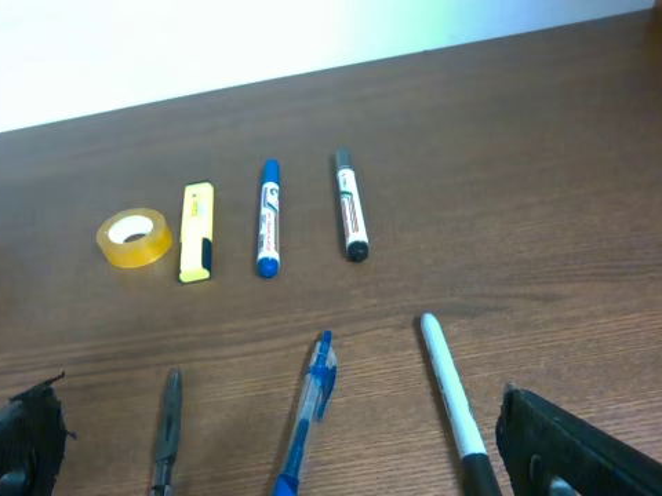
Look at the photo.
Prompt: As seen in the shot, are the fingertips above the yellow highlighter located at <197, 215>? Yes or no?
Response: no

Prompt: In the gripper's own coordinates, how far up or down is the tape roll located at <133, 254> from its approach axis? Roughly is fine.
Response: down: 8 centimeters

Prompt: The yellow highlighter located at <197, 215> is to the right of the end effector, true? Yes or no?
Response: no

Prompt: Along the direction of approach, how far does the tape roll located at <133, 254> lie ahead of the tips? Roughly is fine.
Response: 24 centimeters

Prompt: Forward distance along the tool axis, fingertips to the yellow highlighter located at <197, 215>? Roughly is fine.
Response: 27 centimeters

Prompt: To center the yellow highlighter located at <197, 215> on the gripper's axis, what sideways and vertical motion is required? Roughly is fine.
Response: left: 7 centimeters, then down: 6 centimeters

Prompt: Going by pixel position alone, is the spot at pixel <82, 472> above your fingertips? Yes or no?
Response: no

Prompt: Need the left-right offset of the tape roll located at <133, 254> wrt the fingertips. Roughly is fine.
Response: left: 12 centimeters

